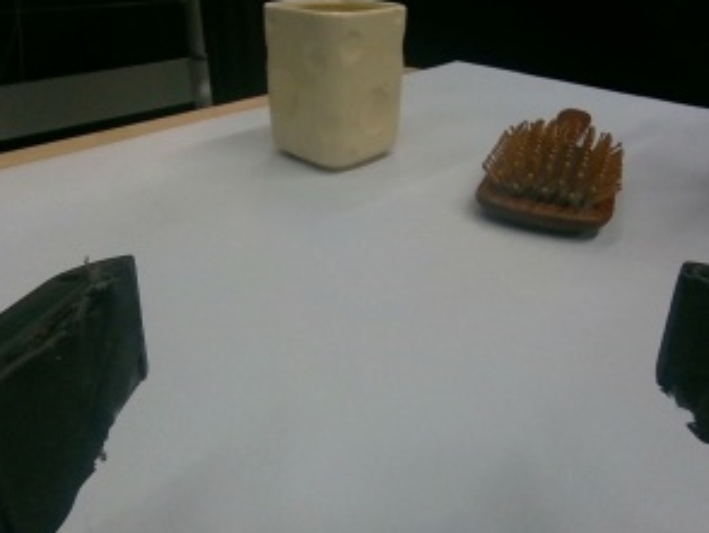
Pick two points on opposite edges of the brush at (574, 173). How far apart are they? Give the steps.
True size ≈ 8.5 cm
Edge pixels: (490, 152), (621, 185)
Size in the image = √((621 - 490)² + (185 - 152)²) = 135 px
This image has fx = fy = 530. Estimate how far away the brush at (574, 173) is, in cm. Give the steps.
Distance from the camera = focal length · true size / size in the image = 530 · 8.5 / 135 = 33.4 cm
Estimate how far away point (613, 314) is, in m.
0.252
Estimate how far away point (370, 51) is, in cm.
35.8
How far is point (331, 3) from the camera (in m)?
0.411
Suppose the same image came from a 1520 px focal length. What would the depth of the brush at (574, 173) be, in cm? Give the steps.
Distance from the camera = focal length · true size / size in the image = 1520 · 8.5 / 135 = 95.7 cm
